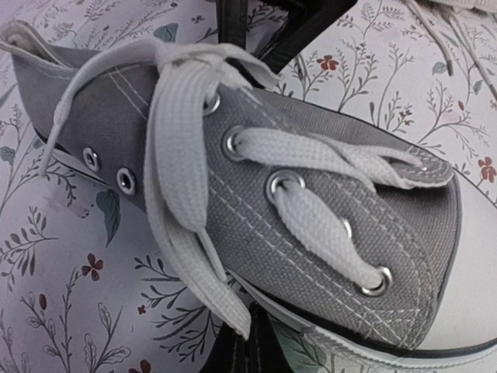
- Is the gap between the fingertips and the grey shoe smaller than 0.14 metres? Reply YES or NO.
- YES.
